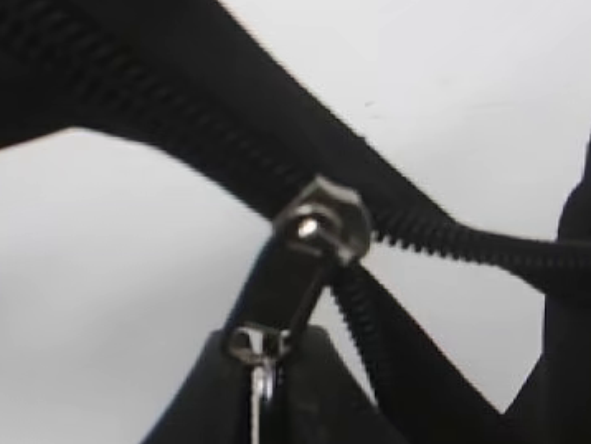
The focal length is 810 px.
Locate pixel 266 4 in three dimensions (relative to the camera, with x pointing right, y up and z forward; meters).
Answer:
(-0.018, 0.134, 0.497)

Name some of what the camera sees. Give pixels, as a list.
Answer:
- slider (321, 222)

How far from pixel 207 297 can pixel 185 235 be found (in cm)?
4.0

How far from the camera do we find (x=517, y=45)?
17.09 inches

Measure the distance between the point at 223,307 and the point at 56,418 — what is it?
0.093 m

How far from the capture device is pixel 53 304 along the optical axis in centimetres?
41.2

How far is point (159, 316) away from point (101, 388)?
0.142 feet

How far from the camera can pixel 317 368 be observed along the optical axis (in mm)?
103

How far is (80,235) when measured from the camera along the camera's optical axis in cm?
43.2

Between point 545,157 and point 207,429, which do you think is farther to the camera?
point 545,157

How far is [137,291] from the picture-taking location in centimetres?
40.3

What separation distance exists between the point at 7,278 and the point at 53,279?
0.028m

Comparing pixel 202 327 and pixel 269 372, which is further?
pixel 202 327

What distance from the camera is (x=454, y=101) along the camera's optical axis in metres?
0.424

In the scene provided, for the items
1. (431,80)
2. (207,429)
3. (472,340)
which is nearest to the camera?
(207,429)

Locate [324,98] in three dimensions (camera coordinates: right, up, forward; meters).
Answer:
(0.016, 0.068, 0.447)

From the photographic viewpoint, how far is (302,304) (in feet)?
0.354

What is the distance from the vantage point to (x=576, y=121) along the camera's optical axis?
1.315 feet
